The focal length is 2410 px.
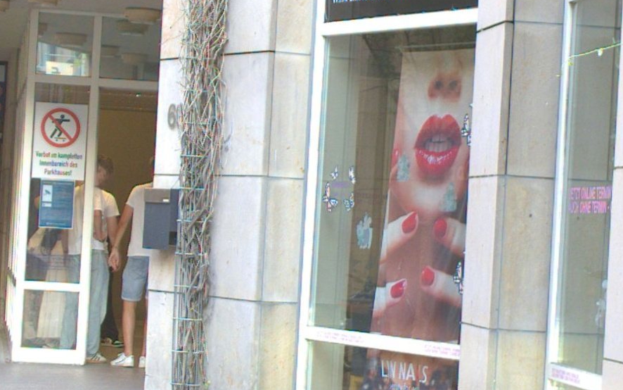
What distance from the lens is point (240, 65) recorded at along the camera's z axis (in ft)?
48.7

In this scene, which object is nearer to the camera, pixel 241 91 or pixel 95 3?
pixel 241 91

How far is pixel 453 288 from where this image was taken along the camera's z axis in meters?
13.3

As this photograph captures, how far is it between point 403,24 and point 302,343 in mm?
2041

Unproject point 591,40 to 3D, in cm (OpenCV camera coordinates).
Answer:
(134, -74, 1162)

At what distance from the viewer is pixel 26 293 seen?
85.7 ft

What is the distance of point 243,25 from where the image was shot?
48.7 feet

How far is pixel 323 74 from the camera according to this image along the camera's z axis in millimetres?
14524

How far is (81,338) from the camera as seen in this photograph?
70.7ft

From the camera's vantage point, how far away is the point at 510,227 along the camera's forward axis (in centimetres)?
1176

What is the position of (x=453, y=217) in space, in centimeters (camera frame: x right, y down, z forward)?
(79, 12, 1355)

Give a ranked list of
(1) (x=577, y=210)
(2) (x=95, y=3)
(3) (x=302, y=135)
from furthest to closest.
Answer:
(2) (x=95, y=3)
(3) (x=302, y=135)
(1) (x=577, y=210)

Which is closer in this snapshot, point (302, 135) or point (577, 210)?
point (577, 210)

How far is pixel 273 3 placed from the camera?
14608 millimetres

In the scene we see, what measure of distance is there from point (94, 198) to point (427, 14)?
8.08m

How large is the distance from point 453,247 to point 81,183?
8227 millimetres

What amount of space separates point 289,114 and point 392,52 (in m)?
1.99

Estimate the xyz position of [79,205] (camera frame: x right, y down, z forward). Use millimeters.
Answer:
(-2039, 98, 21177)

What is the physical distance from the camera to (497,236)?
39.7 ft

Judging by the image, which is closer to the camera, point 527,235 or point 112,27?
point 527,235

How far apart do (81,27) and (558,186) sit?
396 inches

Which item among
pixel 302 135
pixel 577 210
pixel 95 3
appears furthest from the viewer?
pixel 95 3

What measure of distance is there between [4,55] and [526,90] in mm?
16730
